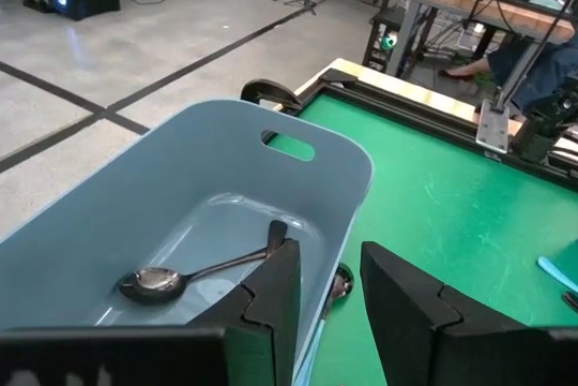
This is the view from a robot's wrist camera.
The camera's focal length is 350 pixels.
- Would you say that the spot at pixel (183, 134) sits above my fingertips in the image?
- Yes.
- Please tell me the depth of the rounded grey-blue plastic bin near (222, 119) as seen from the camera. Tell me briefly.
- I'd estimate 35 cm.
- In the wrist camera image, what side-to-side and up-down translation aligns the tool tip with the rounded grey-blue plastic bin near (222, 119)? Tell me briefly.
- Adjust 9 cm left and 1 cm up.
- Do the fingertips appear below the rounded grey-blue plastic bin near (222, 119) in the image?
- Yes.
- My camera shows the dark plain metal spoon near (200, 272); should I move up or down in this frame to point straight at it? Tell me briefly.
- Camera frame says down.
